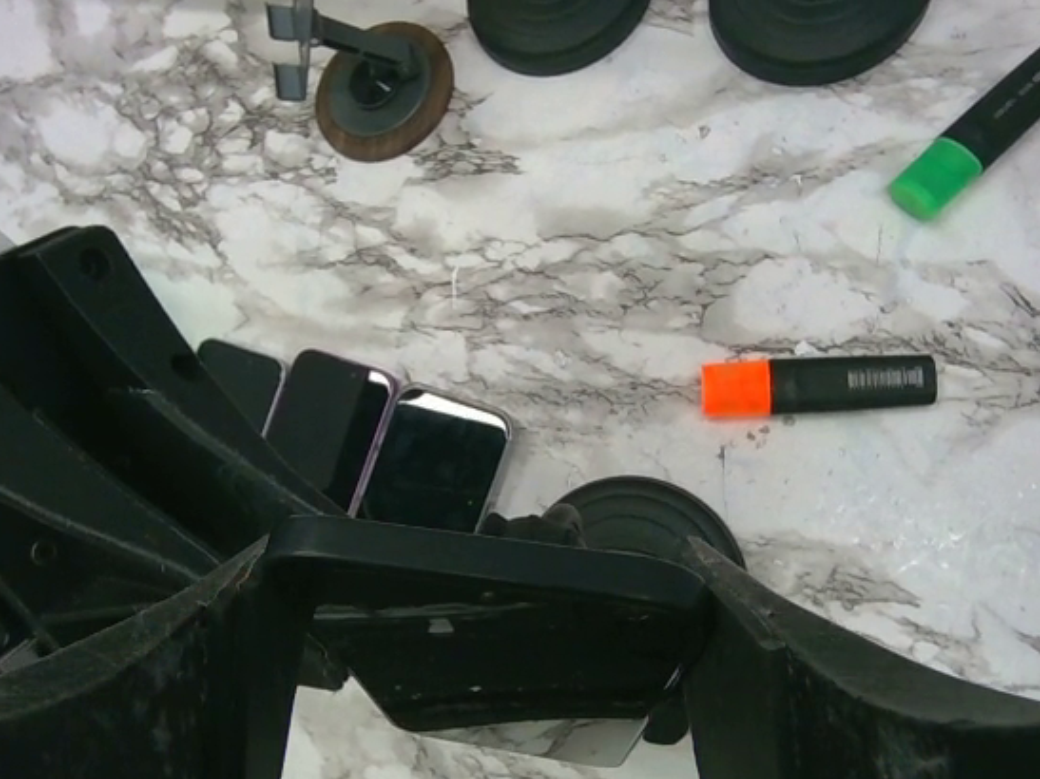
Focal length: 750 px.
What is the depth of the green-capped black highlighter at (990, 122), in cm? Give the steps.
True span ≈ 2.6 cm
Endpoints: (974, 104), (1011, 145)
Span in pixels = √((1011 - 974)² + (145 - 104)²) = 55 px
Depth = focal length × true span / span in pixels = 750 × 2.6 / 55 = 35.5 cm
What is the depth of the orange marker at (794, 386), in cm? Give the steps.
True span ≈ 10.5 cm
Endpoints: (702, 390), (935, 382)
Span in pixels = √((935 - 702)² + (390 - 382)²) = 233 px
Depth = focal length × true span / span in pixels = 750 × 10.5 / 233 = 33.8 cm
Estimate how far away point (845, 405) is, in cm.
34.9
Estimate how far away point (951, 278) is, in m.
0.354
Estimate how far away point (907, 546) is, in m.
0.340
